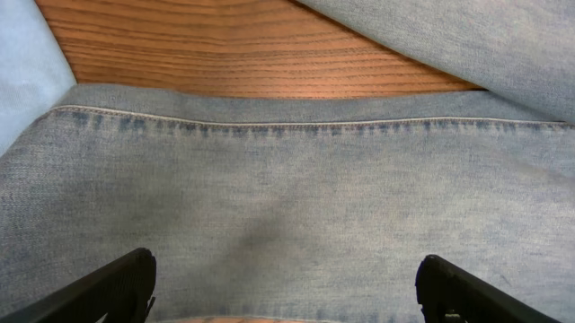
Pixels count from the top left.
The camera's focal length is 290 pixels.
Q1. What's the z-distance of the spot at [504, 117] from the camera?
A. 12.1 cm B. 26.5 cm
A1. B.

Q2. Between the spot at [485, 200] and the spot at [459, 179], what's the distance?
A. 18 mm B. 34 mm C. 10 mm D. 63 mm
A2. B.

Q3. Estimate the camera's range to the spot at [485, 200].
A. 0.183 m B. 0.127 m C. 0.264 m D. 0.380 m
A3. C.

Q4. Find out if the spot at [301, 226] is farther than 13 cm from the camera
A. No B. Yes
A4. B.

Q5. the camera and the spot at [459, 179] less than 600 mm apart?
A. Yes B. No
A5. A.

